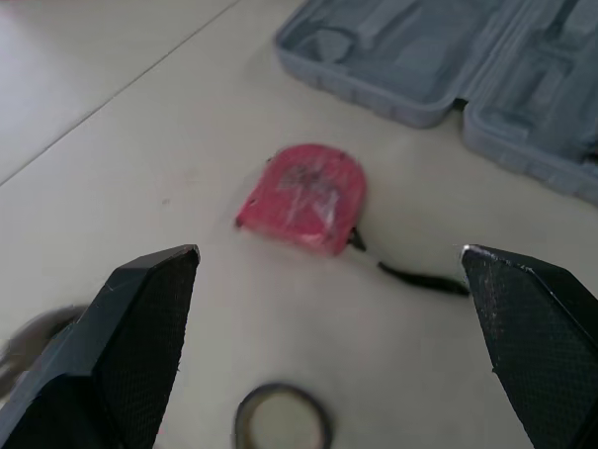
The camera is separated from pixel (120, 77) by eleven inches.
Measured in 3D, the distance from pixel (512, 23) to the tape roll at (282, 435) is ten inches.
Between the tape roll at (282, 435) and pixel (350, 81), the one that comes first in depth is the tape roll at (282, 435).
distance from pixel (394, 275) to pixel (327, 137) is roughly four inches
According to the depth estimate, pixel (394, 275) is seven inches from the camera.
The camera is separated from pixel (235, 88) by ten inches.
